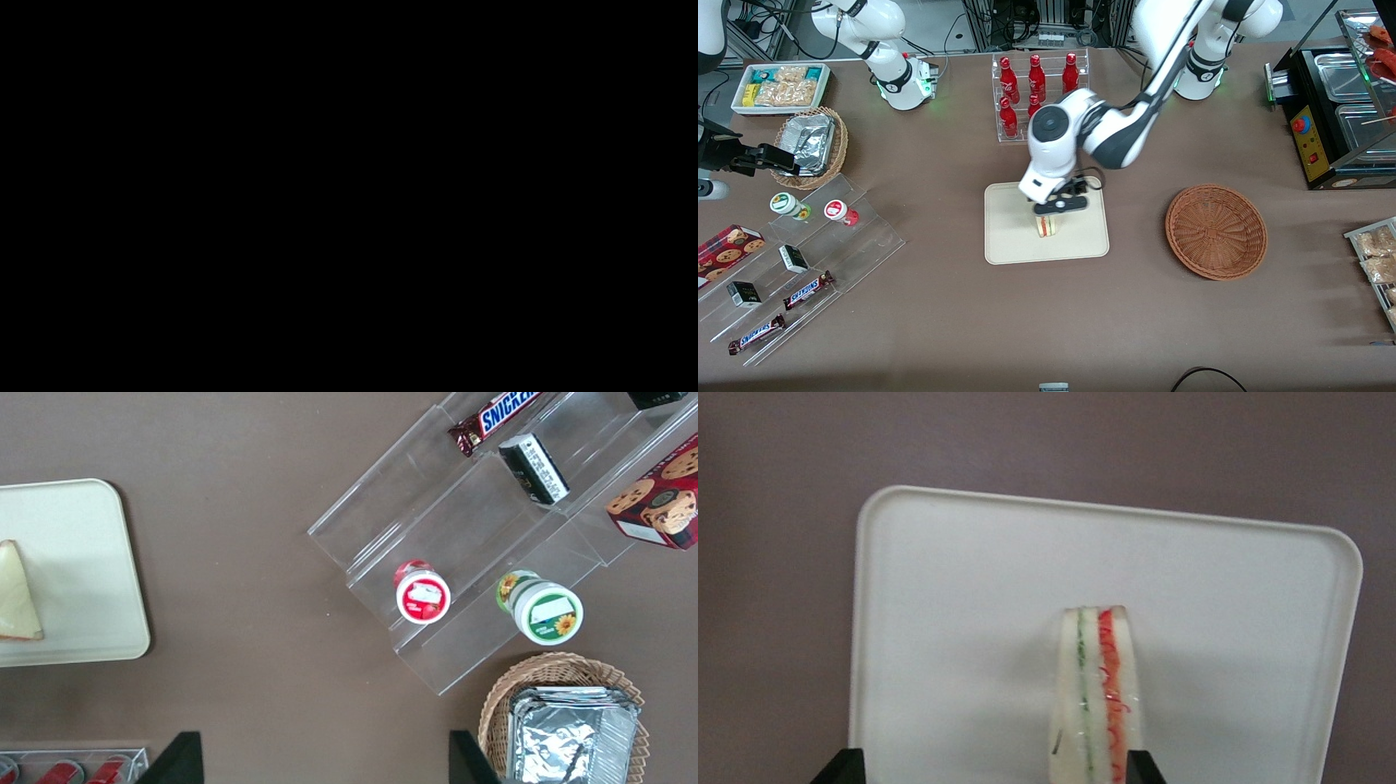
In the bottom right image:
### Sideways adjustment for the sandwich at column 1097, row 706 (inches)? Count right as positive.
2.3

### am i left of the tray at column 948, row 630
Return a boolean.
False

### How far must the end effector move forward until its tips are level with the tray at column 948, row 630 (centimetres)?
19.1

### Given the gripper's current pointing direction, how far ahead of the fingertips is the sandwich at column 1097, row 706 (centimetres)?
14.2

